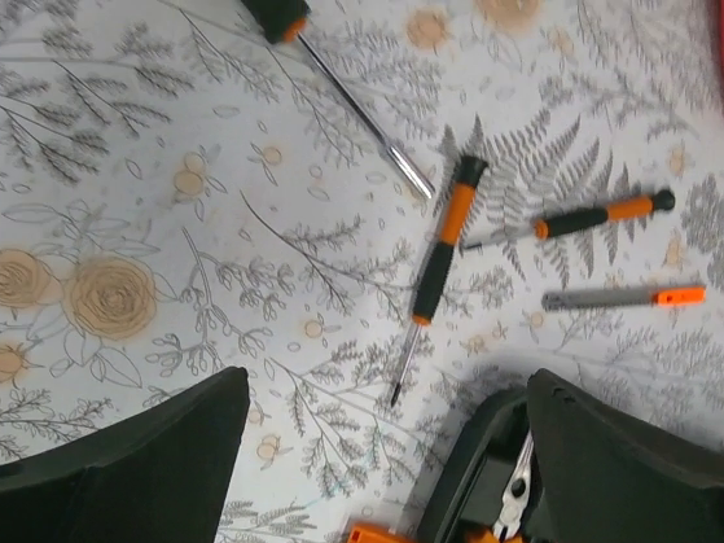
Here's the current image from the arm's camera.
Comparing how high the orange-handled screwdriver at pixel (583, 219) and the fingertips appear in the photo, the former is higher.
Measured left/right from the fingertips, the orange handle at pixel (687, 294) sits 8 in right.
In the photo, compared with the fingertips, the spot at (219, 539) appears lower.
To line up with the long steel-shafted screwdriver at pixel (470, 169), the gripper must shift right.
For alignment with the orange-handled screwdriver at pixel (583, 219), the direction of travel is right.
